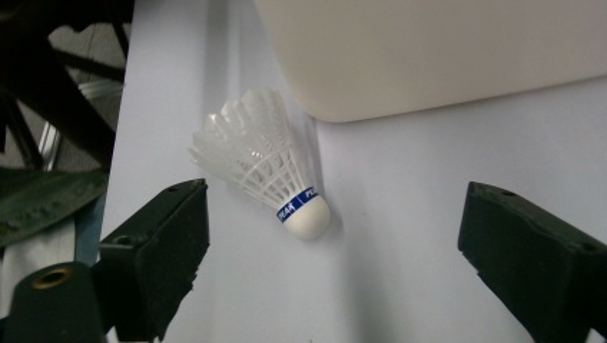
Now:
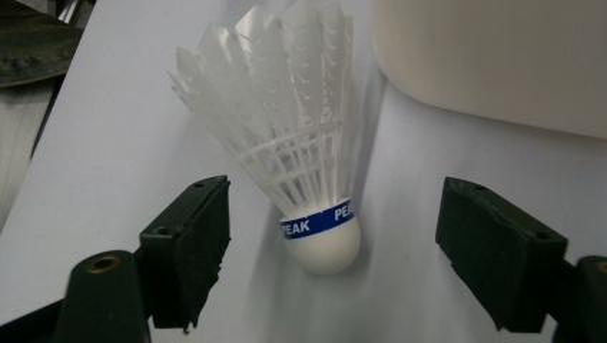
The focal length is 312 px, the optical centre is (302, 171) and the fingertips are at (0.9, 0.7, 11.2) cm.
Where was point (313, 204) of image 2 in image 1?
[292, 194]
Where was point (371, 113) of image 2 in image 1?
[312, 141]
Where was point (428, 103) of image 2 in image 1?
[347, 121]
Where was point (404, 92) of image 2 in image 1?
[327, 120]
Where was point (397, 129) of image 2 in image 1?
[330, 144]
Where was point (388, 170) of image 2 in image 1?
[334, 168]
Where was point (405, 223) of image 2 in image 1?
[356, 193]
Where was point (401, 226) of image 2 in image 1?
[354, 196]
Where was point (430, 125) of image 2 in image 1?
[350, 133]
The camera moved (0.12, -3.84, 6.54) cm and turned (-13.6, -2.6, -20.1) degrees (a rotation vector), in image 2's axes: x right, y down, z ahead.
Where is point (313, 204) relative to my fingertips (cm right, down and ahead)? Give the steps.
Match in image 1: (292, 194)
Lens distortion: small
With the camera's turn undone = (292, 194) rotated by (13.6, 2.6, 20.1) degrees = (312, 119)
Parallax in y = 119 - 204 = -85 px
Pixels from centre = 119 - 171 = -52 px
Depth = (focal length * move down - pixels from centre * move ahead) / parallax = (312 * (-3.84) - (-52) * 6.54) / (-85) = (-1198.08 - (-340.08)) / (-85) = -858 / (-85) = 10.1 cm
Right of the camera = (x - centre x) * depth / focal length = (313 - 302) * 10.1 / 312 = 0.4 cm
Down from the camera = (y - centre y) * depth / focal length = (204 - 171) * 10.1 / 312 = 1.1 cm
From the fingertips = (right, down, depth) - fingertips = (0.4, 1.1, 10.1) - (0.9, 0.7, 11.2) = (-0.5, 0.4, -1.1) cm
Would closing now pinch that exact spot? yes
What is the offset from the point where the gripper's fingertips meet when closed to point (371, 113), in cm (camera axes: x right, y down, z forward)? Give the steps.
Match in image 1: (312, 141)
Lens distortion: small
With the camera's turn undone = (312, 141) rotated by (13.6, 2.6, 20.1) degrees = (350, 73)
Parallax in y = 73 - 113 = -40 px
Pixels from centre = 73 - 171 = -98 px
Depth = (focal length * move down - pixels from centre * move ahead) / parallax = (312 * (-3.84) - (-98) * 6.54) / (-40) = (-1198.08 - (-640.92)) / (-40) = -557.16 / (-40) = 13.9 cm
Right of the camera = (x - centre x) * depth / focal length = (371 - 302) * 13.9 / 312 = 3.1 cm
Down from the camera = (y - centre y) * depth / focal length = (113 - 171) * 13.9 / 312 = -2.6 cm
From the fingertips = (right, down, depth) - fingertips = (3.1, -2.6, 13.9) - (0.9, 0.7, 11.2) = (2.2, -3.3, 2.7) cm
Would closing now pinch that exact spot? no
